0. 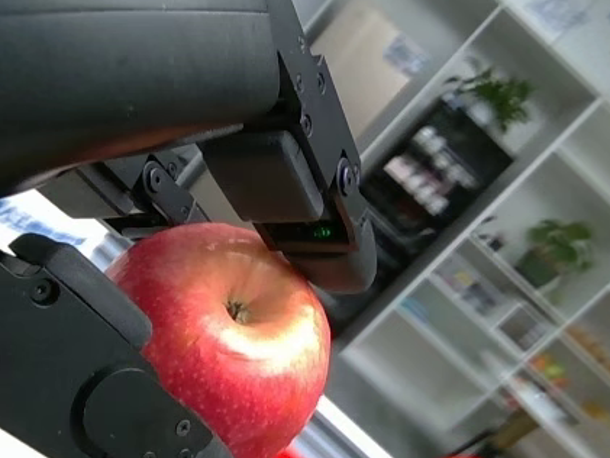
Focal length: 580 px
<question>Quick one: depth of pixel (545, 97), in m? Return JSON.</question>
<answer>{"value_m": 3.51}</answer>
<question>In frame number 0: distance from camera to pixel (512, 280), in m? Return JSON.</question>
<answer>{"value_m": 3.61}</answer>
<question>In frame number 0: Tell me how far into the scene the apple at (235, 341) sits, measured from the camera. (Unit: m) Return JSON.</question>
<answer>{"value_m": 0.14}</answer>
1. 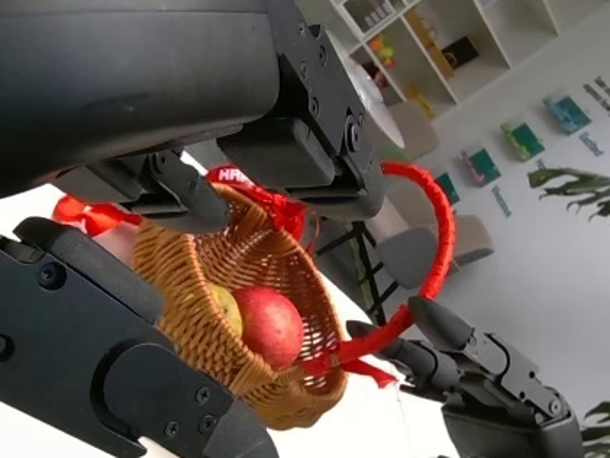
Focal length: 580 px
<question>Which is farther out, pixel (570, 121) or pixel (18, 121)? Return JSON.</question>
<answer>{"value": "pixel (570, 121)"}</answer>
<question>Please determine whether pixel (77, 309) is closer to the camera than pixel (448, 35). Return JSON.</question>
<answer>{"value": true}</answer>
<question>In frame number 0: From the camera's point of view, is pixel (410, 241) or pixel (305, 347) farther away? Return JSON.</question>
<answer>{"value": "pixel (410, 241)"}</answer>
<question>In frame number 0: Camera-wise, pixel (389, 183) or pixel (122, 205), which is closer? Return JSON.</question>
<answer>{"value": "pixel (122, 205)"}</answer>
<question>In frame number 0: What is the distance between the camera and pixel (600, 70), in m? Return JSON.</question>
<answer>{"value_m": 3.23}</answer>
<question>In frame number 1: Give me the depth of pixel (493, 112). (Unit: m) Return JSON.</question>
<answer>{"value_m": 3.77}</answer>
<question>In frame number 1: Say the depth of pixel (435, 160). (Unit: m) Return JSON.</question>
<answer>{"value_m": 3.87}</answer>
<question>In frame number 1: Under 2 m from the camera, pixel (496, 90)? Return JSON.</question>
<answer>{"value": false}</answer>
